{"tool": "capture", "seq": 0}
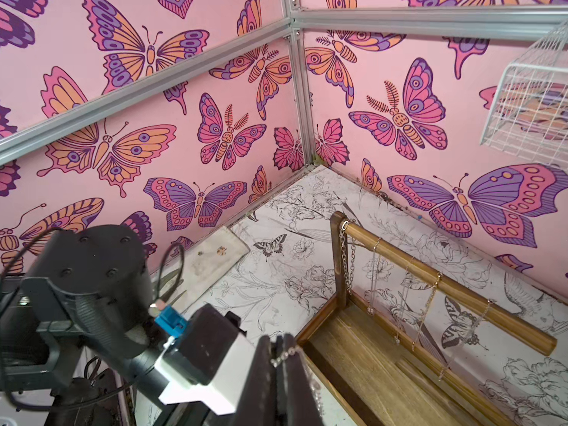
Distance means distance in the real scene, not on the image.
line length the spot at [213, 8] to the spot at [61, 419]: 72.7 cm
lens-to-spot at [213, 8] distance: 53.1 cm
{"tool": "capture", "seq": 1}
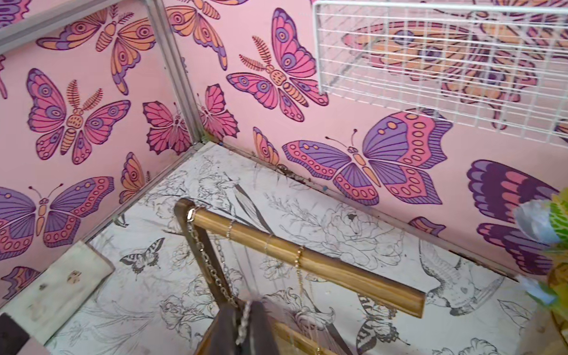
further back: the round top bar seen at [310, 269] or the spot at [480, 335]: The spot at [480, 335]
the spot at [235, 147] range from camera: 82.9 cm
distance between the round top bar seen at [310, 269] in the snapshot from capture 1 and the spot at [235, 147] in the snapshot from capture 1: 58.8 cm
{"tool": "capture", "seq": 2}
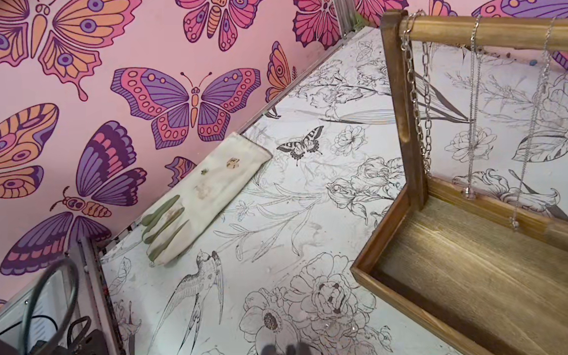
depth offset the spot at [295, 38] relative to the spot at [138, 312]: 24.3 cm
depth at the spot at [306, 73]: 74.5 cm
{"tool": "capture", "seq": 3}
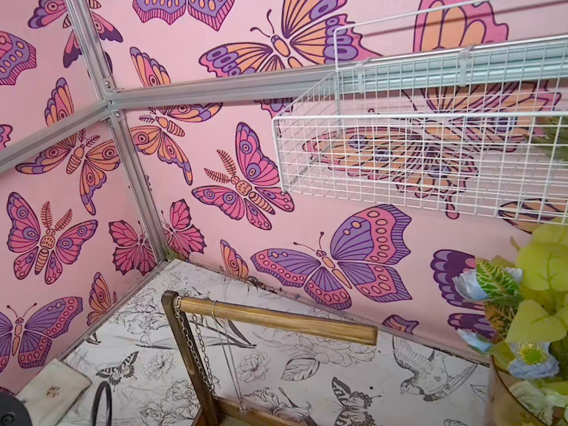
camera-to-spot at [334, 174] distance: 64.1 cm
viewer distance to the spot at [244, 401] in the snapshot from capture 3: 59.0 cm
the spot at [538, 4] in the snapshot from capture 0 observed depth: 32.9 cm
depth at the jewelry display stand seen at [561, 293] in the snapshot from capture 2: 32.6 cm
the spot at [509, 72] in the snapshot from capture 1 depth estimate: 38.6 cm
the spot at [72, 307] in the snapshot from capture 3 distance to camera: 76.8 cm
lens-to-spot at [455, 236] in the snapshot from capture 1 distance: 57.1 cm
